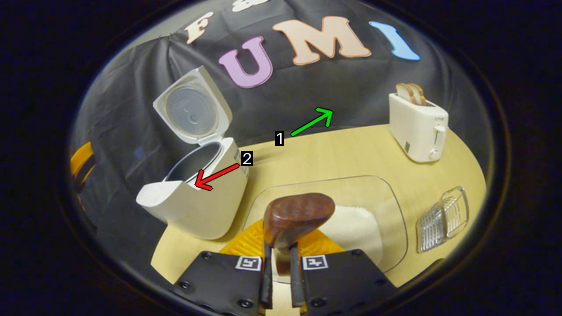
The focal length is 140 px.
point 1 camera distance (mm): 606
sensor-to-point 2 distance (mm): 229
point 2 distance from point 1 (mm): 623
